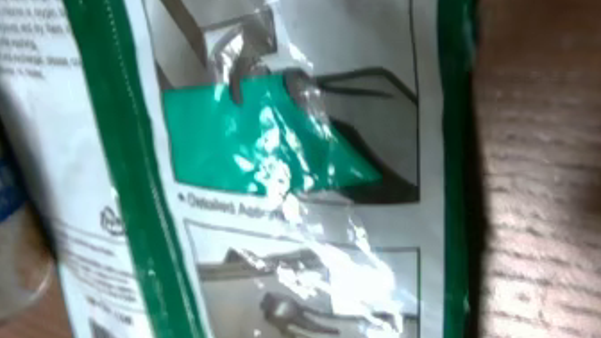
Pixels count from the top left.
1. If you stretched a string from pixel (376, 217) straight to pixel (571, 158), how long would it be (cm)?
About 3.6cm apart.
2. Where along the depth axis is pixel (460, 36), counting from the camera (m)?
Around 0.099m.
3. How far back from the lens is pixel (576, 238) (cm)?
That's 10.5cm.
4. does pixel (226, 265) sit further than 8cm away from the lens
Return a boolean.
true
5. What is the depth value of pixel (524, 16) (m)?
0.096m.
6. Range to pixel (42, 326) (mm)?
It's about 220mm away.
